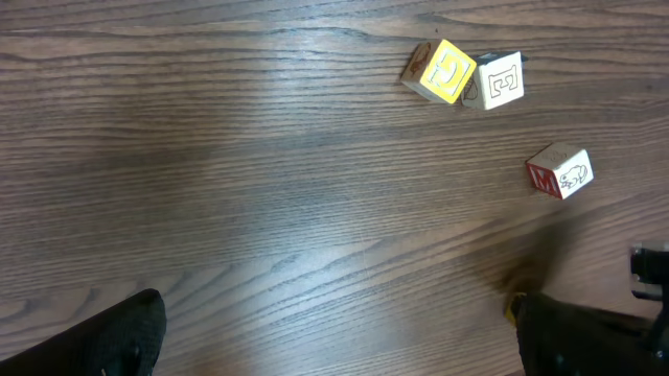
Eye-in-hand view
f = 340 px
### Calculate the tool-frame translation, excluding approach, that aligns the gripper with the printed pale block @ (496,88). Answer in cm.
You'd move 10.6 centimeters to the right and 3.4 centimeters up.

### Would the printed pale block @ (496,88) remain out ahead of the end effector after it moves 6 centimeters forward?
yep

